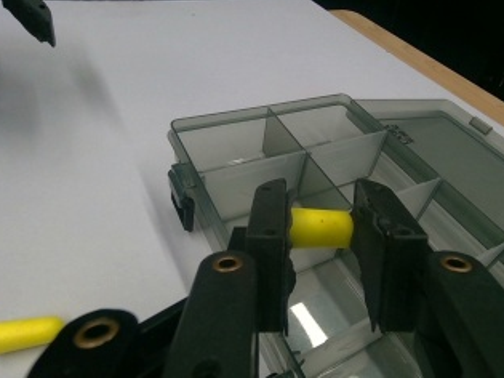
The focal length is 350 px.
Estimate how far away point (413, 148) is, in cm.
28.6
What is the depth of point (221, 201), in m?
0.19
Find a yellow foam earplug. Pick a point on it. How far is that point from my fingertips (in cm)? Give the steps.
Where the fingertips would meet: pixel (318, 212), depth ~ 11.2 cm
Yellow foam earplug: pixel (16, 333), depth ~ 13.7 cm
Forward = object depth - fingertip depth = 13.7 - 11.2 = 2.5 cm
Right of the fingertips ~ -11.8 cm
Down from the fingertips ~ 5.0 cm
Total distance = sqrt(forward**2 + right**2 + down**2) = sqrt(2.5**2 + (-11.8)**2 + 5.0**2) = 13.1 cm
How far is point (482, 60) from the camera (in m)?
1.31
